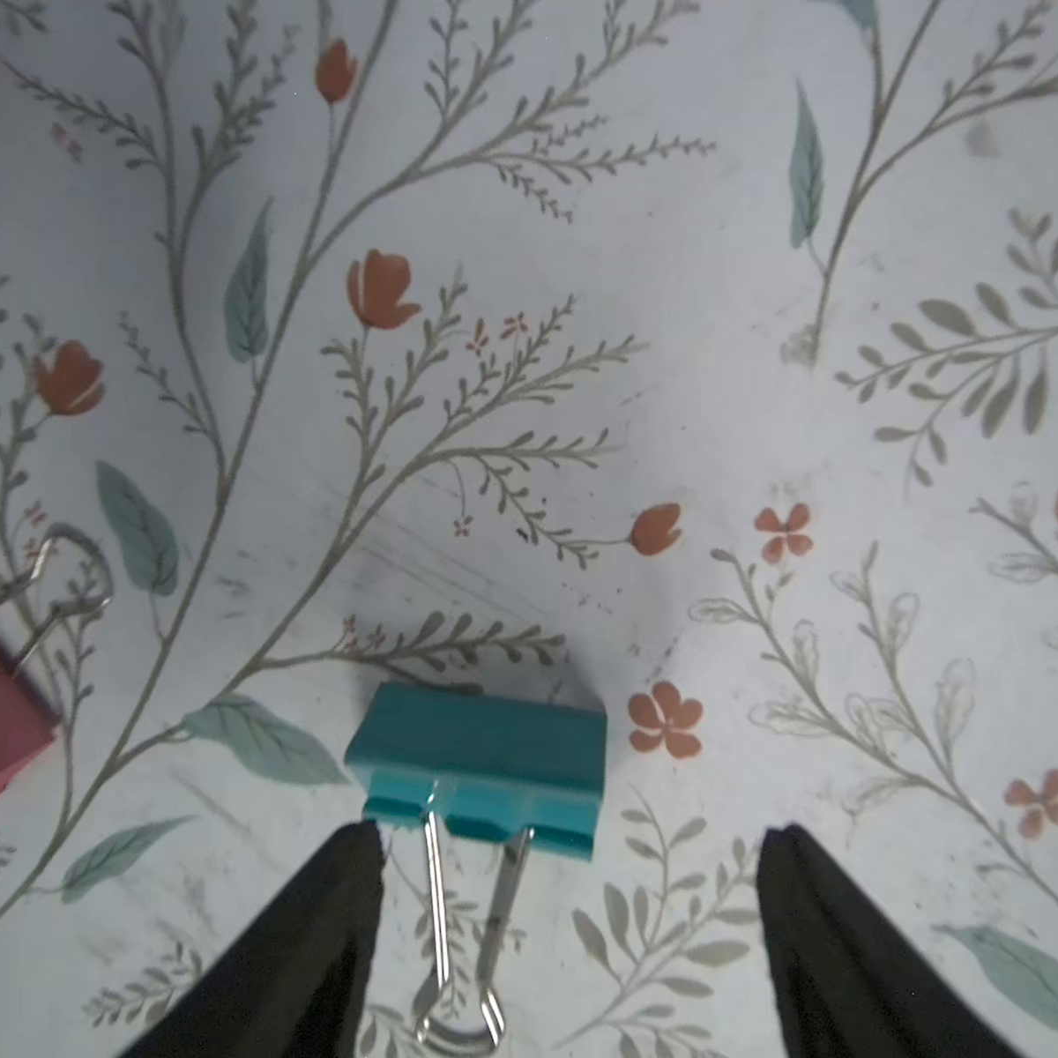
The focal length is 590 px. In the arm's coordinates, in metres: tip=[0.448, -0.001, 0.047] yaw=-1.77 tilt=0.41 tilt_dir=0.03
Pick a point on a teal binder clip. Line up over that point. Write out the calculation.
Teal binder clip: pixel (480, 760)
Spot straight below the gripper: (590, 792)
Offset right in the picture ≈ -0.022 m
Offset up in the picture ≈ 0.005 m
Picture right, in the arm's axes = (cos(yaw), sin(yaw)) = (cos(-1.77), sin(-1.77)) = (-0.198, -0.980)
Picture up, in the arm's axes = (-sin(yaw), cos(yaw)) = (0.980, -0.198)
Move = offset right × picture right + offset up × picture up = -0.022 × (-0.198, -0.980) + 0.005 × (0.980, -0.198) = (0.009, 0.021) m
New position = tip + move = (0.448, -0.001) + (0.009, 0.021) = (0.457, 0.020) m
Distance to move = √(0.009² + 0.021²) = 0.023 m
Lined up before the move (within 0.02 m)? 0.023 ≥ 0.02, so no
